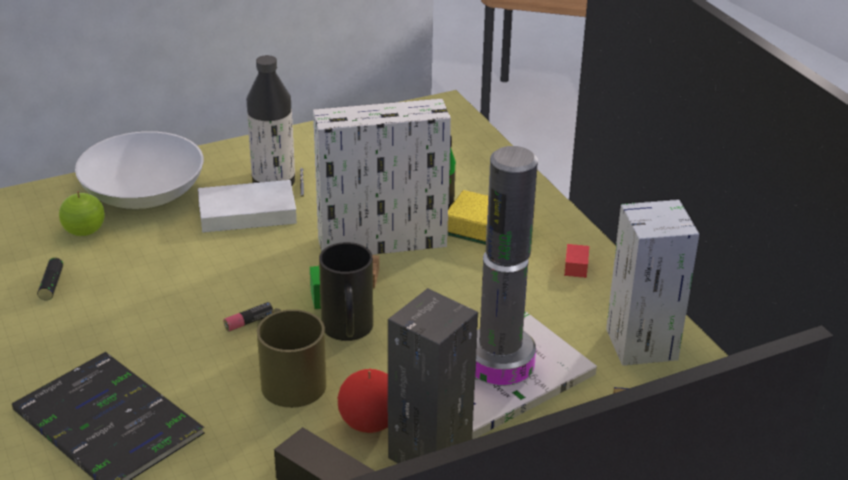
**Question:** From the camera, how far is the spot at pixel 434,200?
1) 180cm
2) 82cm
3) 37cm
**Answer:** 1

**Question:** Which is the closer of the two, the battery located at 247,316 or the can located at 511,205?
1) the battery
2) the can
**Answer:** 2

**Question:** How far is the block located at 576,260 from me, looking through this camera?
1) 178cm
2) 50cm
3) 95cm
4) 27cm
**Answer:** 1

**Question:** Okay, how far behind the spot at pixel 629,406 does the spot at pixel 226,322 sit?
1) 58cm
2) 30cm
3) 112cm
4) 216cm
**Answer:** 2

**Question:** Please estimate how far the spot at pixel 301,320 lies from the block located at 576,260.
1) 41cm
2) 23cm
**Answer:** 1

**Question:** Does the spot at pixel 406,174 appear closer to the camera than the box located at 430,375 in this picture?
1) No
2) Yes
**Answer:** 1

